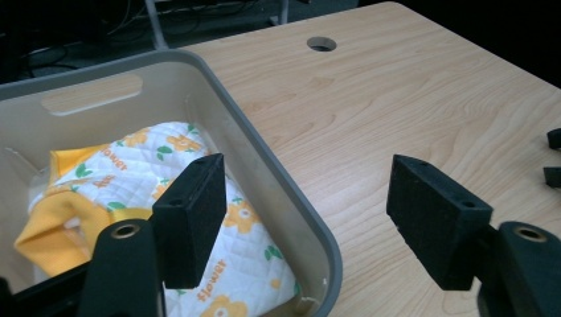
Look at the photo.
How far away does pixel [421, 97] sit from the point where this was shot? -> 15.5 inches
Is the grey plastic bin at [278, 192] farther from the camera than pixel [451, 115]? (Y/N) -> N
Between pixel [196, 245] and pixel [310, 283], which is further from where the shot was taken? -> pixel [310, 283]
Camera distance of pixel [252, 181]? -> 9.7 inches
